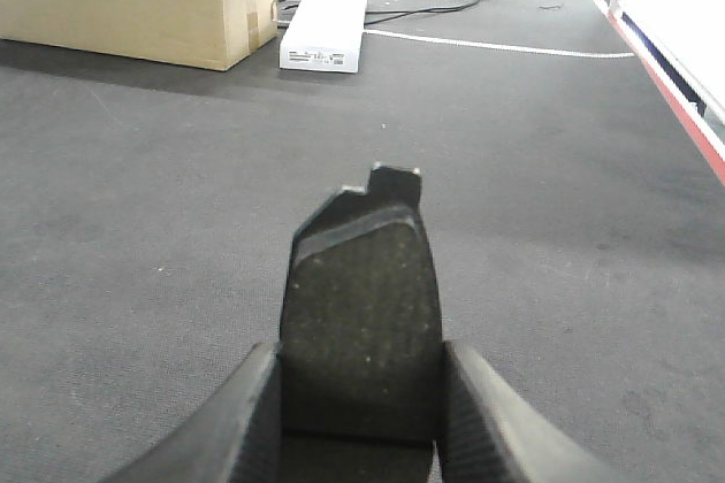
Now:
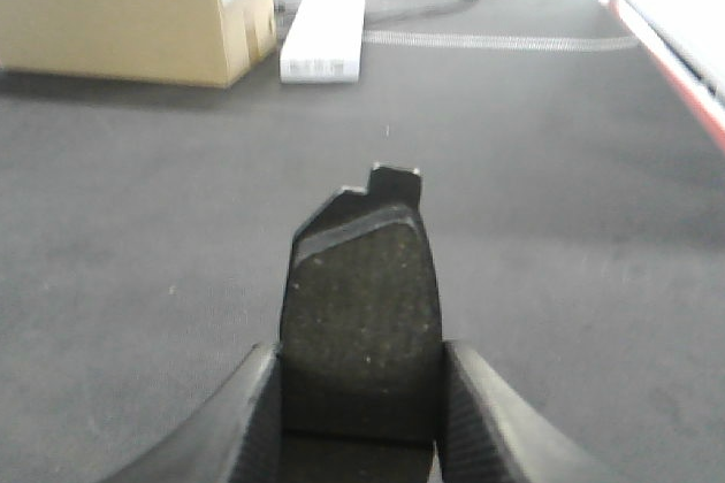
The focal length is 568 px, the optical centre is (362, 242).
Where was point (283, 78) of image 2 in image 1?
[282, 64]
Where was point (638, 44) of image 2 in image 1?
[634, 56]
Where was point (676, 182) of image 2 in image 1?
[662, 194]
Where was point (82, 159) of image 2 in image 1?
[75, 133]
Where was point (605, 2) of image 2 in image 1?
[605, 11]
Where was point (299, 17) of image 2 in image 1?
[302, 7]
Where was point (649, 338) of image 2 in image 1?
[627, 343]
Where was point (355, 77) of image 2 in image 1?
[354, 68]
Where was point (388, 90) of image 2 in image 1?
[386, 85]
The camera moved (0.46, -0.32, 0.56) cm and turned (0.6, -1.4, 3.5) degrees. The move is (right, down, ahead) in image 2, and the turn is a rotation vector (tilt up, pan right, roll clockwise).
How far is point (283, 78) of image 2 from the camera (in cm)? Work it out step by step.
Same point in image 1: (282, 64)
Lens distortion: small
With the camera's turn undone = (282, 64) rotated by (-0.6, 1.4, -3.5) degrees = (286, 76)
Disparity in x = 286 - 283 = 3 px, too small to triangulate
Depth: about 101.0 cm
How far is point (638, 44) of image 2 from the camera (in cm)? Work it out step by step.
Same point in image 1: (634, 56)
Lens distortion: small
With the camera's turn undone = (634, 56) rotated by (-0.6, 1.4, -3.5) degrees = (638, 44)
Disparity in x = 638 - 638 = 0 px, too small to triangulate
Depth: about 115.4 cm
